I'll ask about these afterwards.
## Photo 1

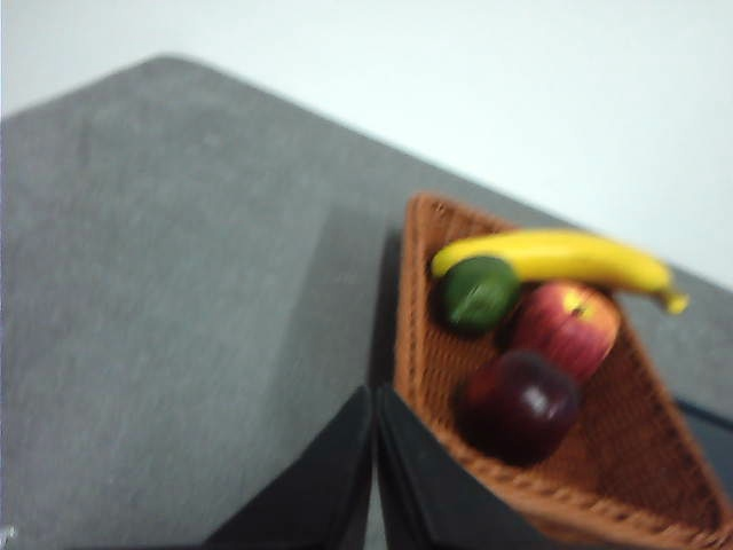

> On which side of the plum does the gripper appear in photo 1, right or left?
Left.
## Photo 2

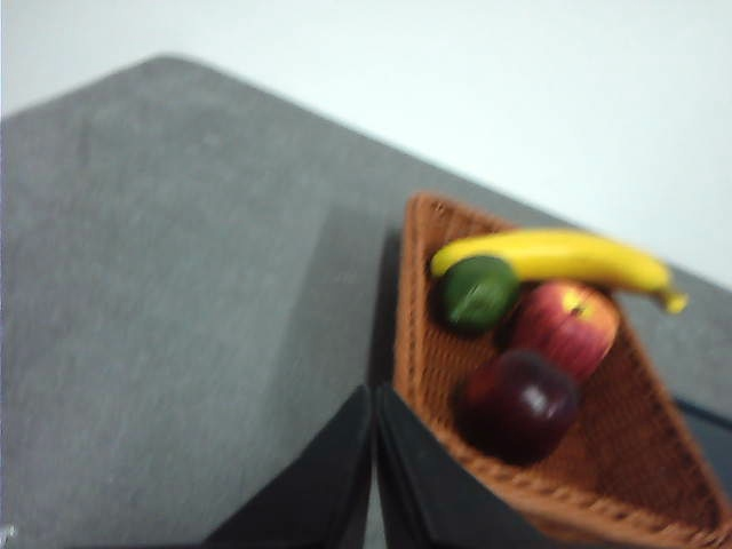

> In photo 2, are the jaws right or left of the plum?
Left.
